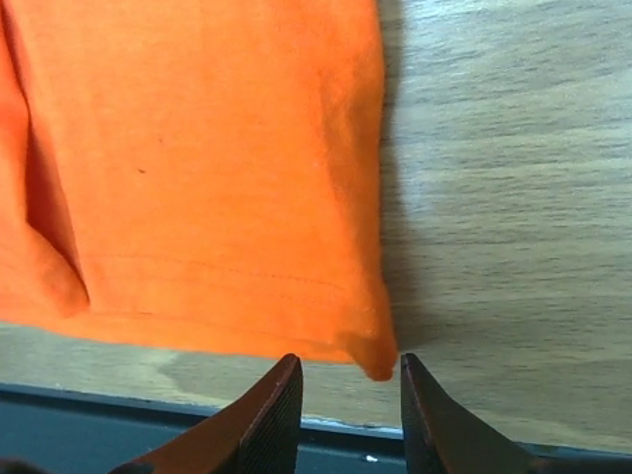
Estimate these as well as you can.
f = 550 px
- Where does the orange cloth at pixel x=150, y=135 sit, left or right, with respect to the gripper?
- left
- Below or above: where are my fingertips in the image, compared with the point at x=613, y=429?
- above
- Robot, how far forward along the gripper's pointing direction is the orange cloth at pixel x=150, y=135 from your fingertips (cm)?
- roughly 6.3 cm
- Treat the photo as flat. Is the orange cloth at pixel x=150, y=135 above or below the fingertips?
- above
